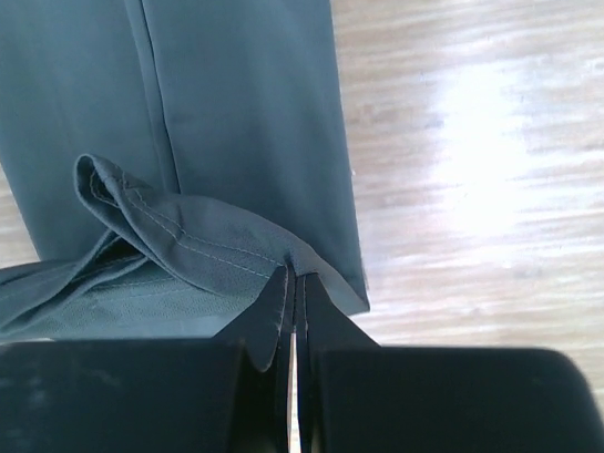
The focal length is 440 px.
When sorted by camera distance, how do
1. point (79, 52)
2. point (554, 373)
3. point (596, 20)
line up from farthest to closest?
point (79, 52), point (596, 20), point (554, 373)

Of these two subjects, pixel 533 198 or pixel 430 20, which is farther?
pixel 533 198

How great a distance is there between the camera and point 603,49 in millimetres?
205

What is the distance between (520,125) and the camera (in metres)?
0.219

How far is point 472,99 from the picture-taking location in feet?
0.714

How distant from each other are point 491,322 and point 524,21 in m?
0.163

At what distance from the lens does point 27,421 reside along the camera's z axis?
31 millimetres

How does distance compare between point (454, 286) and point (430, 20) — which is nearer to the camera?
point (430, 20)

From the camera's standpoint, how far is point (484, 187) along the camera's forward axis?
0.758 feet

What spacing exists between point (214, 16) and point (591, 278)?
0.813ft

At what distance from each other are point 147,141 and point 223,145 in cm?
4.3

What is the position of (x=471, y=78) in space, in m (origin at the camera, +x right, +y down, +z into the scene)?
(0.085, -0.074, 0.215)

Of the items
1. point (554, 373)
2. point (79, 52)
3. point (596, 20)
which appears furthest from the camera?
point (79, 52)

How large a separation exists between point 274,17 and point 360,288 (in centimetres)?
15.3

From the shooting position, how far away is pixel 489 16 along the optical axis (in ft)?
0.673

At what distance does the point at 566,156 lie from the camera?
22.2 cm

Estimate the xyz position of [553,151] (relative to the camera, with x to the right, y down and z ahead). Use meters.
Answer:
(0.130, -0.039, 0.222)

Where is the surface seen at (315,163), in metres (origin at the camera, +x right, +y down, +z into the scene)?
(0.007, -0.034, 0.231)

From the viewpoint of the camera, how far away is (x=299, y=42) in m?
0.215

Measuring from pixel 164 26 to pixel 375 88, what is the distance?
0.365 ft

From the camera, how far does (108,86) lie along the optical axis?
0.759 feet

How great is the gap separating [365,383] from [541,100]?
22.8cm

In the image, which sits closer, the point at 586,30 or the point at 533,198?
the point at 586,30
